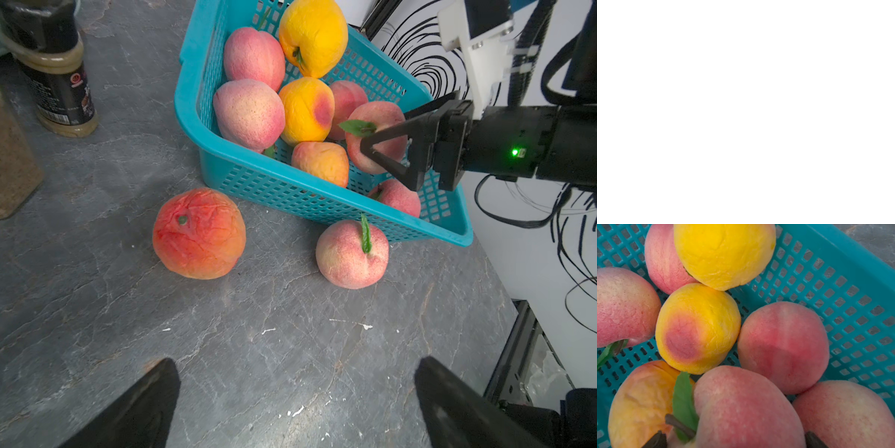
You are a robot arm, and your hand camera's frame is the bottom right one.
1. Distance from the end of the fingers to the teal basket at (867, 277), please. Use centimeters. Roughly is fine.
12 centimeters from the fingertips.
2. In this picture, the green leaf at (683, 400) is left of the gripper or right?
Left, judging by the image.
